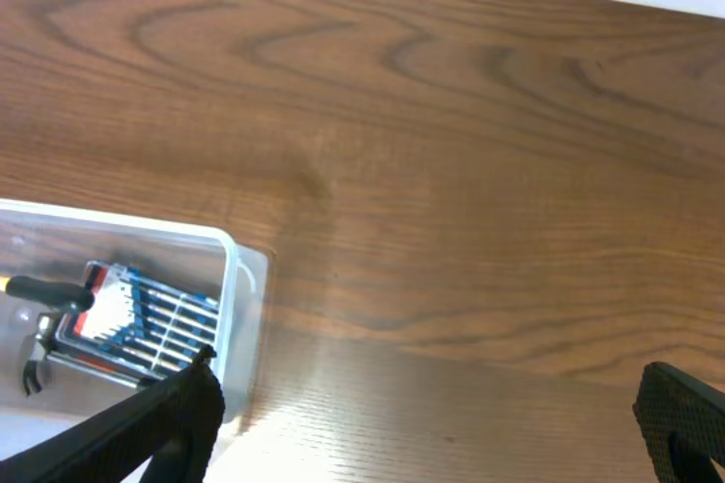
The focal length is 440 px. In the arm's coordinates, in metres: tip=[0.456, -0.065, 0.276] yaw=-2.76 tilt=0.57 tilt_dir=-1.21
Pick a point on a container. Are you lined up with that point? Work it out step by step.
Container: pixel (55, 236)
Where the gripper would land: (422, 325)
Gap right in the picture ≈ -0.327 m
Gap up in the picture ≈ 0.075 m
Picture right, in the arm's axes = (cos(yaw), sin(yaw)) = (cos(-2.76), sin(-2.76)) = (-0.928, -0.372)
Picture up, in the arm's axes = (-sin(yaw), cos(yaw)) = (0.372, -0.928)
Move = gap right × picture right + gap up × picture up = -0.327 × (-0.928, -0.372) + 0.075 × (0.372, -0.928) = (0.331, 0.052) m
Goal = tip + move = (0.456, -0.065) + (0.331, 0.052) = (0.787, -0.013) m
Length of the move = √(0.331² + 0.052²) = 0.335 m
Lined up (within 0.02 m)? 0.335 ≥ 0.02, so no
